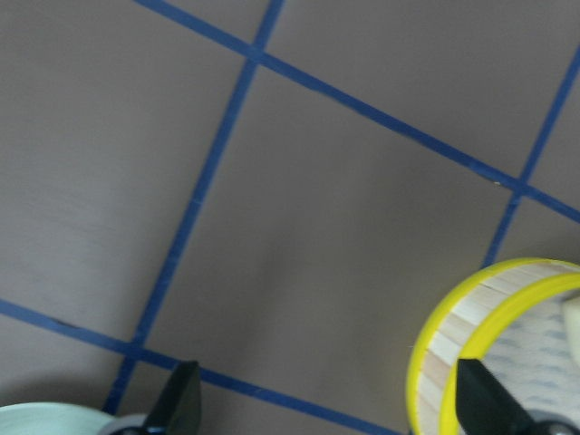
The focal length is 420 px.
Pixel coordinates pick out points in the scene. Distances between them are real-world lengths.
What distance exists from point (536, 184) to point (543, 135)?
0.139 feet

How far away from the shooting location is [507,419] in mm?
112

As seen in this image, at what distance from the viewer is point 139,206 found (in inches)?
12.01

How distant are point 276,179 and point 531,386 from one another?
0.782 ft

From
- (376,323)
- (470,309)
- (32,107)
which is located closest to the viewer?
(32,107)

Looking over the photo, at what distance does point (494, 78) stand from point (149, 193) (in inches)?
11.51

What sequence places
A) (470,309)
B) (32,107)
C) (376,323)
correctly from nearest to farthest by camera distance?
(32,107)
(470,309)
(376,323)

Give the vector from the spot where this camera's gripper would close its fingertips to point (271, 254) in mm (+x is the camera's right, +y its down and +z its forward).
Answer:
(-29, -29, 165)

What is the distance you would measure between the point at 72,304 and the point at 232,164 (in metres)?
0.154

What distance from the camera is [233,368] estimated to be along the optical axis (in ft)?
1.074

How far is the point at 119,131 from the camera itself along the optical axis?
0.298 meters

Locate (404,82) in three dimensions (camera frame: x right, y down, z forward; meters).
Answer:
(0.088, -0.107, 0.334)

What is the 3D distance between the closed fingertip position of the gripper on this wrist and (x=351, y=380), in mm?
204

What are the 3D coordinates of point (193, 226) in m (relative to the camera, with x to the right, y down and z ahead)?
(-0.075, 0.007, 0.313)

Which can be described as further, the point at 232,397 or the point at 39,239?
the point at 232,397

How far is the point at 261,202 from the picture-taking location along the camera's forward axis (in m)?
0.321

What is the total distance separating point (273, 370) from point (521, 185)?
0.261m

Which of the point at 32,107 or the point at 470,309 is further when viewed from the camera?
the point at 470,309

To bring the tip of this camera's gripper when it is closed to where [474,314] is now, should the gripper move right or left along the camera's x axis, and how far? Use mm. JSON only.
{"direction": "right", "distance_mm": 121}

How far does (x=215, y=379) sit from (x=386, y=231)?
179mm

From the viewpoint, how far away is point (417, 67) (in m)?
0.335

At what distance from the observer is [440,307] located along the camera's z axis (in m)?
0.346

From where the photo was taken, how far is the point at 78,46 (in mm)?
289

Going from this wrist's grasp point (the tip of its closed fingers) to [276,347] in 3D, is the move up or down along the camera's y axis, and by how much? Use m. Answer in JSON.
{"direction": "down", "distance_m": 0.045}

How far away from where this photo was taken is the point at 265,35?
311 mm

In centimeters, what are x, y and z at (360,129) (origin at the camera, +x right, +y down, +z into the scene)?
(5.2, -6.9, 33.0)

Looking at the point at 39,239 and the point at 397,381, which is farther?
the point at 397,381
